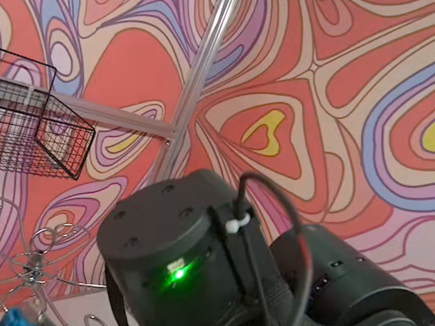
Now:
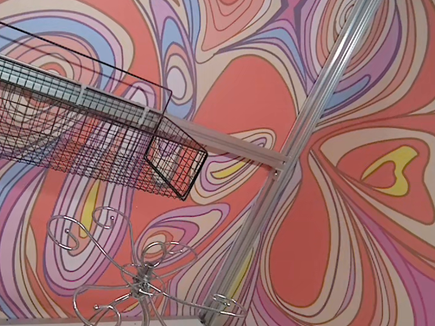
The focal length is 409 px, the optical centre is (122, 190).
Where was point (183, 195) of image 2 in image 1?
[75, 175]
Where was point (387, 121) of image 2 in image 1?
[259, 88]
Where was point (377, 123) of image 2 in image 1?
[251, 90]
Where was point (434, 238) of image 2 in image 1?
[301, 191]
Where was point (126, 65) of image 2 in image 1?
[5, 43]
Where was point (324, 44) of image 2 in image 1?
[202, 15]
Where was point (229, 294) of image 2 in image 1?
hidden
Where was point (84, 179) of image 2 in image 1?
out of view
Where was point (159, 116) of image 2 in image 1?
[45, 95]
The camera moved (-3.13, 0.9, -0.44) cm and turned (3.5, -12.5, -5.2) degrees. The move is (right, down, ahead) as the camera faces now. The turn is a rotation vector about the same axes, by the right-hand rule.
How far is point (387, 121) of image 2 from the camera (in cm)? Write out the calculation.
In image 1: (259, 88)
Lens distortion: small, but non-square pixels can throw off triangulation
Depth by eye ≈ 84.3 cm
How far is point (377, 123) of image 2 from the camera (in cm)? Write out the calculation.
In image 1: (251, 90)
Lens distortion: small, but non-square pixels can throw off triangulation
Depth by eye ≈ 85.7 cm
